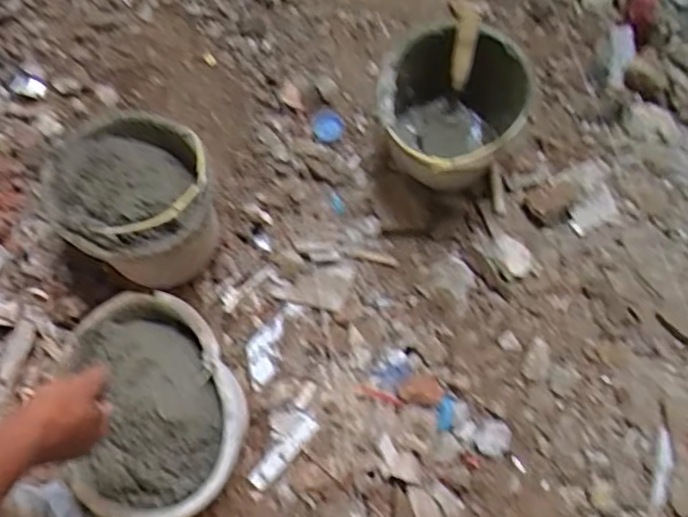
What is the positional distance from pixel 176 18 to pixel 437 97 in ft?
1.933

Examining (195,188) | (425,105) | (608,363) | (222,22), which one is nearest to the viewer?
(195,188)

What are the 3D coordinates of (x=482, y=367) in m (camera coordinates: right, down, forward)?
(0.229, 0.180, 0.976)

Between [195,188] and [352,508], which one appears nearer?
[195,188]

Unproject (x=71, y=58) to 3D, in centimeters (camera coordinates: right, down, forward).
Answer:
(-54.4, -40.1, 118.5)

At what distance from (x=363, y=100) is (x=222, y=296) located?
1.470 feet

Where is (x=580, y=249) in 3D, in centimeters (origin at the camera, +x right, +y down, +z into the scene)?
(43.5, -1.6, 108.8)

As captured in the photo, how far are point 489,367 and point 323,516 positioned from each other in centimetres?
35.2

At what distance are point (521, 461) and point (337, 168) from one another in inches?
23.80

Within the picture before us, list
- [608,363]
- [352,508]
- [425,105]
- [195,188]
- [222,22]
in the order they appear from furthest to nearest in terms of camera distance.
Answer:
[222,22], [425,105], [608,363], [352,508], [195,188]

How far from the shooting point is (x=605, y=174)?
1.175 m

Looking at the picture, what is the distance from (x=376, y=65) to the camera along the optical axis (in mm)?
1200

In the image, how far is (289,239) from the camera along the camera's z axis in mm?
1074

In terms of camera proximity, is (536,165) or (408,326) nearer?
(408,326)

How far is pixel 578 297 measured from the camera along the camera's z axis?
1.038 meters

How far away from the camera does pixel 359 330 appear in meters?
1.017

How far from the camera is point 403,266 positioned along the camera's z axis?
103.9cm

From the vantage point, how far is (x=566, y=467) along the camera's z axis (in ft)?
3.077

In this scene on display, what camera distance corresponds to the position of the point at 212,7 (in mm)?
1254

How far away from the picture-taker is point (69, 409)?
0.506 metres

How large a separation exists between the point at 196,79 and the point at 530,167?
686mm

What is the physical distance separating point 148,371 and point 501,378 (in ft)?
1.810

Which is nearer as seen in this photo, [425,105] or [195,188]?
[195,188]
